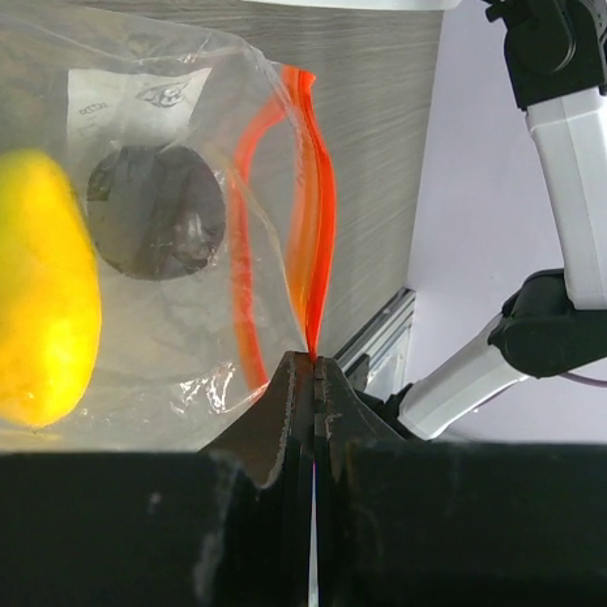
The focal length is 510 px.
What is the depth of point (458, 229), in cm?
84.9
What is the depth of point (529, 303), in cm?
46.6
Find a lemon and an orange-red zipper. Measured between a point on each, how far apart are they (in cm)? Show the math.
Lemon: at (28, 308), depth ≈ 23.7 cm
Orange-red zipper: at (319, 260), depth ≈ 17.6 cm
Difference across the image ≈ 13.7 cm
Depth difference = 23.7 - 17.6 = 6.1 cm
Distance = √(difference across the image² + depth difference²) = √(13.7² + 6.1²) = 15.0 cm
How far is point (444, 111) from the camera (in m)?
0.777
